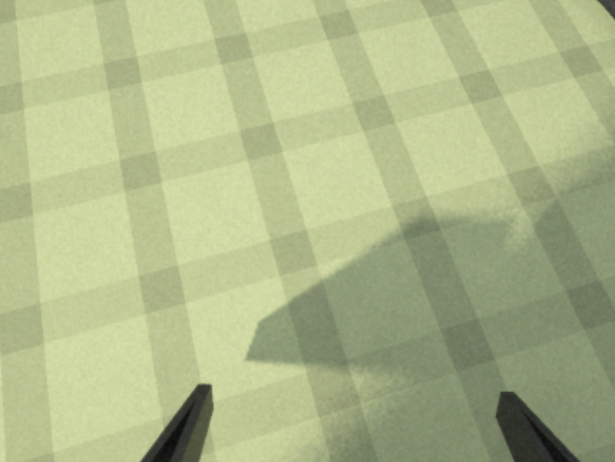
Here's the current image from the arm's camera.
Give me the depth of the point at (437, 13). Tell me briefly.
It's roughly 18.0 centimetres from the lens.

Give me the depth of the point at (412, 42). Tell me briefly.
Around 17.5 centimetres.

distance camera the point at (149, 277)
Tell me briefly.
About 14.3 centimetres.

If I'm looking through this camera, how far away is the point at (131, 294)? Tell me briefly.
I'd estimate 14.2 centimetres.

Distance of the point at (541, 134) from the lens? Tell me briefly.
The point at (541, 134) sits about 16.2 centimetres away.

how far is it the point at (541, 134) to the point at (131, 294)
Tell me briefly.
Around 15.4 centimetres, point to point.

